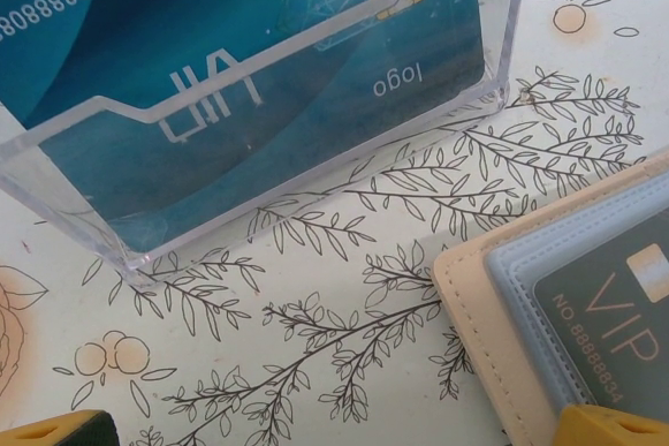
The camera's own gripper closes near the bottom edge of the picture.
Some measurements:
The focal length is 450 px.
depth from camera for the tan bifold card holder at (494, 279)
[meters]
0.103 metres
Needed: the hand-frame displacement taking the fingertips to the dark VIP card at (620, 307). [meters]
0.062 metres right / 0.021 metres up / 0.015 metres forward
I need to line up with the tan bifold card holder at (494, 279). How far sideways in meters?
0.037 metres right
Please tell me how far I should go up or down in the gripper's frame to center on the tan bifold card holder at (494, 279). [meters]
0.024 metres up
